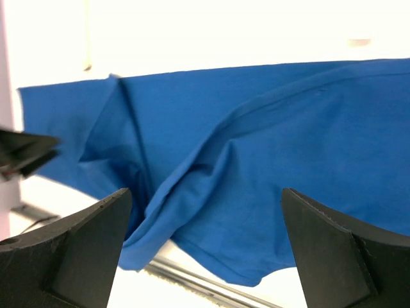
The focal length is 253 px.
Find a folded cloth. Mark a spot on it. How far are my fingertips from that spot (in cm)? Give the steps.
Where the fingertips would meet: at (205, 195), depth ~ 14.9 cm
Folded cloth: at (288, 128), depth ~ 30.1 cm
Ahead = object depth - fingertip depth = 30.1 - 14.9 = 15.2 cm
Right of the fingertips ~ 9.9 cm
Down from the fingertips ~ -5.6 cm
Distance = sqrt(ahead**2 + right**2 + down**2) = sqrt(15.2**2 + 9.9**2 + (-5.6)**2) = 19.0 cm
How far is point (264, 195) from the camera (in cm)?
32.6
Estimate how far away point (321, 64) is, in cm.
27.9
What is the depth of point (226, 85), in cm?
34.4
